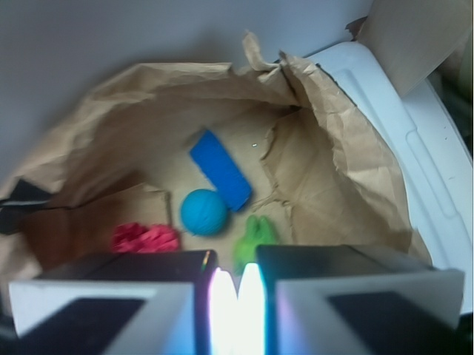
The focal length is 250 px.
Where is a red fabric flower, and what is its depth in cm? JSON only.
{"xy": [132, 237], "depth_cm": 20.0}
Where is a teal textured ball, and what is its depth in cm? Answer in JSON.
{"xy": [203, 207], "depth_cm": 19.2}
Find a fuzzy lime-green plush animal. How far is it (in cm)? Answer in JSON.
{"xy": [259, 229], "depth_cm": 20.0}
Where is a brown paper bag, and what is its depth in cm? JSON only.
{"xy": [323, 174], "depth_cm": 21.4}
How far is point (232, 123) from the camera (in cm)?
22.9
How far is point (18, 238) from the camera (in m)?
0.14
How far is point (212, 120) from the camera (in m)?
0.23
